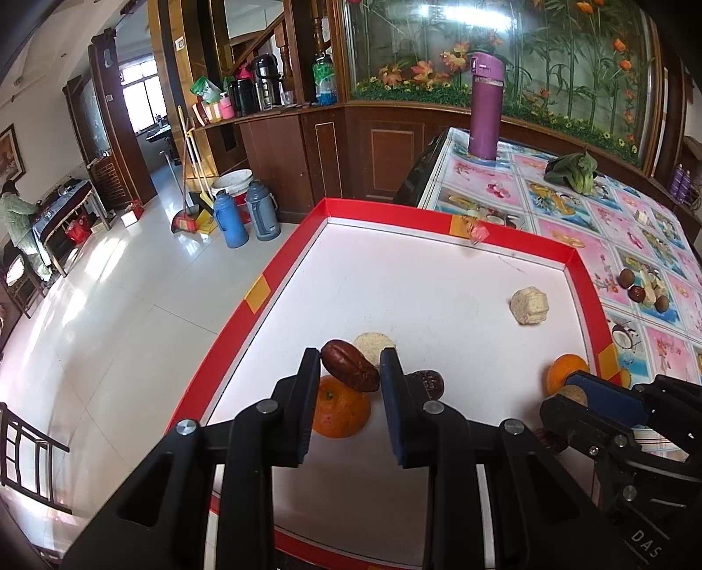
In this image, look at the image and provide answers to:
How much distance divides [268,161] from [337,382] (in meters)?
1.553

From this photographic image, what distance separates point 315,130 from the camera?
1.221m

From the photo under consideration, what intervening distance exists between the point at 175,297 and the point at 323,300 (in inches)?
57.05

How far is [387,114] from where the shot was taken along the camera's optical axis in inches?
44.32

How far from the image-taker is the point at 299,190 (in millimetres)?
1476

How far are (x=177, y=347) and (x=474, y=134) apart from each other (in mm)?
1356

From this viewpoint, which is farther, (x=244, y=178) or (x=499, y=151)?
(x=244, y=178)

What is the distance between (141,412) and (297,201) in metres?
1.403

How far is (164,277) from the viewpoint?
56.04 inches

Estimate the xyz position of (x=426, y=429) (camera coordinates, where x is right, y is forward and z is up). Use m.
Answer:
(0.023, 0.071, -0.042)

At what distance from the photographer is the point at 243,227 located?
1532 millimetres

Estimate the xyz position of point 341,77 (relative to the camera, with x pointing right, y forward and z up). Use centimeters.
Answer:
(-3.6, 106.0, 107.1)

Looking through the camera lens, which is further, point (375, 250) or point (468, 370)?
point (375, 250)

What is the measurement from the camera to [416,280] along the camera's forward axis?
0.208 meters

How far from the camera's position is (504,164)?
42.6cm

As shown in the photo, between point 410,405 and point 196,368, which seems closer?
point 410,405

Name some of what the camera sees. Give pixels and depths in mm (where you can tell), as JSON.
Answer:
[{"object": "orange", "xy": [340, 412], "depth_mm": 115}, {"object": "dark wrinkled date", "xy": [428, 382]}, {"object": "long red date", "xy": [349, 366], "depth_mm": 117}, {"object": "round pale biscuit", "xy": [375, 349]}, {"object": "red-rimmed white tray", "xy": [527, 239], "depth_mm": 208}]

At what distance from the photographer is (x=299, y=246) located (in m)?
0.226
